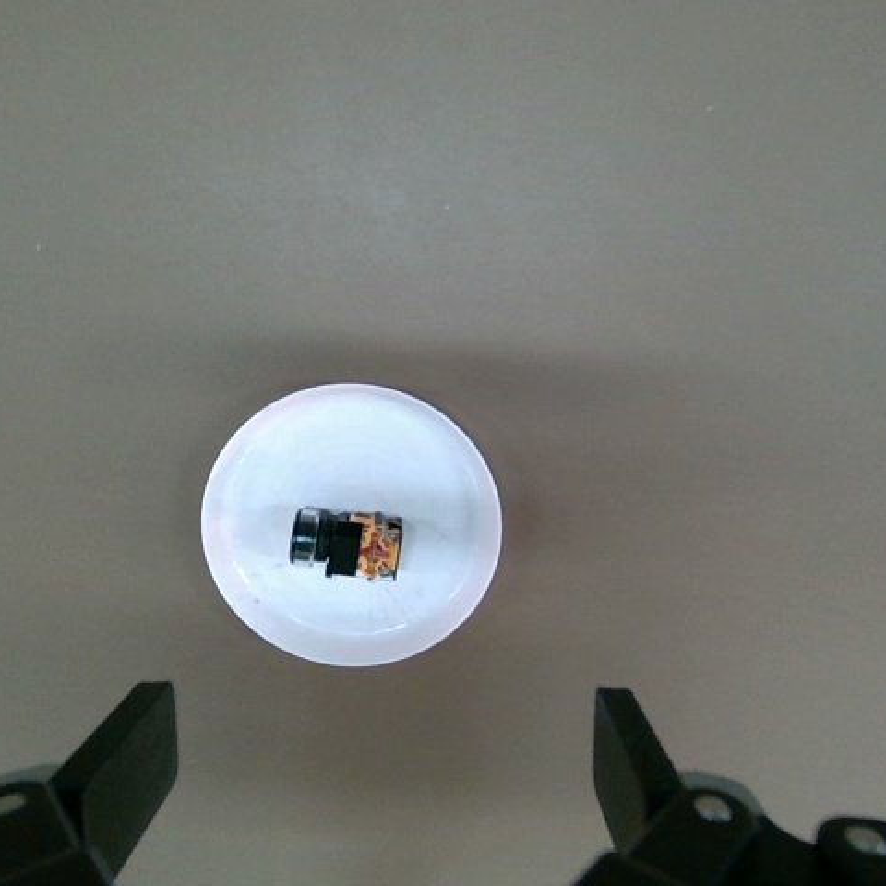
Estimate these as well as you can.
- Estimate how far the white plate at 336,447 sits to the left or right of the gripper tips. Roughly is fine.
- 5 centimeters to the left
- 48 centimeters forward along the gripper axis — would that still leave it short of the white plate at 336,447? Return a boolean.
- false
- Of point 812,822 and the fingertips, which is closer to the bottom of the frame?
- point 812,822
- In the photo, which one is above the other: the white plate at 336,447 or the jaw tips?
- the white plate at 336,447
